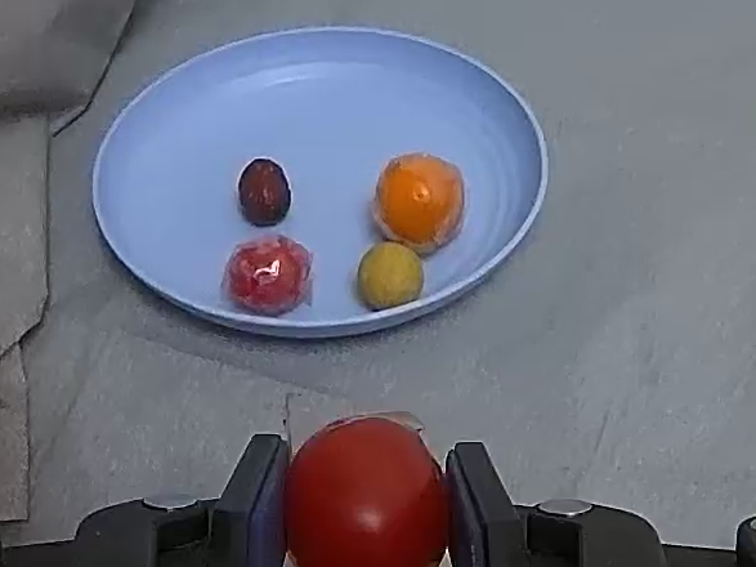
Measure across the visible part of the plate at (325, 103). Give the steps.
True size: about 19.4 cm
Edge pixels: (93, 182), (545, 182)
Size in pixels = 545 - 93 = 452 px
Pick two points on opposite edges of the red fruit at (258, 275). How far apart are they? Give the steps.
True size: about 3.3 cm
Edge pixels: (224, 275), (311, 275)
Size in pixels = 311 - 224 = 87 px
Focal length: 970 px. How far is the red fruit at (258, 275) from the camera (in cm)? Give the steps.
Distance from the camera = focal length * true size / size in pixels = 970 * 3.3 / 87 = 36.8 cm
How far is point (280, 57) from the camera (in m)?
0.478
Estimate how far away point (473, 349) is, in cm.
36.2
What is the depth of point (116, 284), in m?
0.389
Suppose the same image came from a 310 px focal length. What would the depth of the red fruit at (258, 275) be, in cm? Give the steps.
Distance from the camera = focal length * true size / size in pixels = 310 * 3.3 / 87 = 11.8 cm
